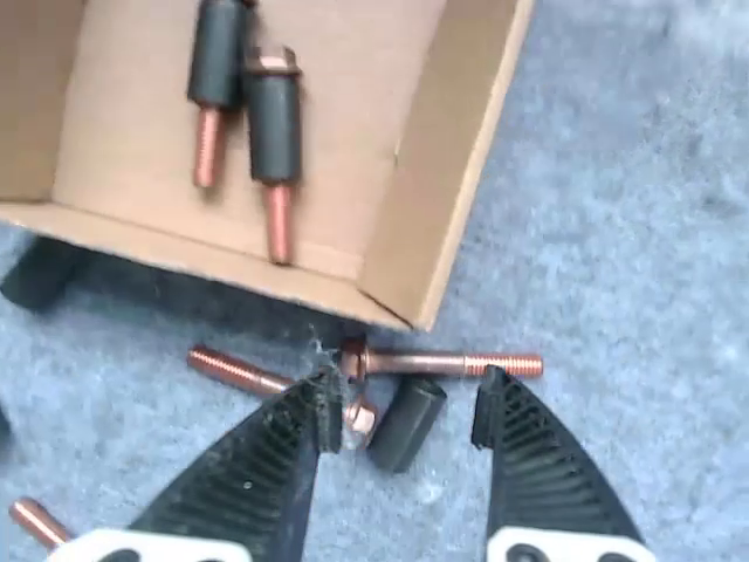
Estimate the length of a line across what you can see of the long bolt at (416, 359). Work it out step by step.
True size: about 7.3 cm
Opposite edges: (342, 359), (541, 359)
Apparent size = 541 - 342 = 199 px
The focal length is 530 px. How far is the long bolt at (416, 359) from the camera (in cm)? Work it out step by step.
Depth = focal length * true size / apparent size = 530 * 7.3 / 199 = 19.4 cm
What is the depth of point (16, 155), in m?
0.173
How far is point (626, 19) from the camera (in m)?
0.183
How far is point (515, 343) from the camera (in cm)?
19.8
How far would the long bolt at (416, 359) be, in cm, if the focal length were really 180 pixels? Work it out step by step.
Depth = focal length * true size / apparent size = 180 * 7.3 / 199 = 6.6 cm
